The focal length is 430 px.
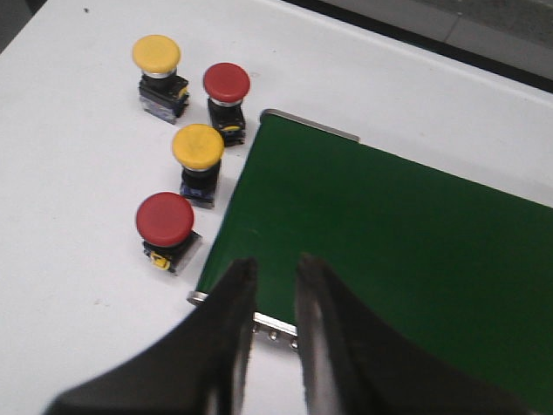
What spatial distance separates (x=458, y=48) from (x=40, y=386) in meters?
0.51

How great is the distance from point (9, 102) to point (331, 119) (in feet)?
0.99

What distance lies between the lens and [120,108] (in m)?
0.40

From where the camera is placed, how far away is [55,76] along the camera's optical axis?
40.8 cm

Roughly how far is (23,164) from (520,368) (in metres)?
0.41

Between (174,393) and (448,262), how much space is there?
279 mm

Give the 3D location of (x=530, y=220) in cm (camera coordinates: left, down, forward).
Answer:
(-19.1, 0.9, 32.4)

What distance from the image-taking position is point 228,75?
1.127ft

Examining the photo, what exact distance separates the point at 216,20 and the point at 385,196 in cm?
28.3

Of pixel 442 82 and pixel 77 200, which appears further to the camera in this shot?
pixel 442 82

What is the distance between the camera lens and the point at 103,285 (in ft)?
1.10

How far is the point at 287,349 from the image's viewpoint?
1.095 feet

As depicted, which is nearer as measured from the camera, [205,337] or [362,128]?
[205,337]

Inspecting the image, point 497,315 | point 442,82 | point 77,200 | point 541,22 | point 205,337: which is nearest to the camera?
point 205,337

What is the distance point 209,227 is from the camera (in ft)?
1.20

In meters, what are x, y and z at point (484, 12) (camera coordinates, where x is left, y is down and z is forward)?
(-0.207, -0.194, 0.421)

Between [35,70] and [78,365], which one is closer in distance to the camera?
[78,365]

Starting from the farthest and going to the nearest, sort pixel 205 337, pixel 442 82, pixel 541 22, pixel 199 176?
1. pixel 442 82
2. pixel 541 22
3. pixel 199 176
4. pixel 205 337

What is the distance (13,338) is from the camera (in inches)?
12.33

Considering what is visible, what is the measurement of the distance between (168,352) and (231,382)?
16mm

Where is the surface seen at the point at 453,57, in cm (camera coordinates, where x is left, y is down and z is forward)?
(-20.1, -17.1, 48.3)

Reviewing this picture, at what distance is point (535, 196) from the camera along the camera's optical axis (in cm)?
41.5

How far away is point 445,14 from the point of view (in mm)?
439
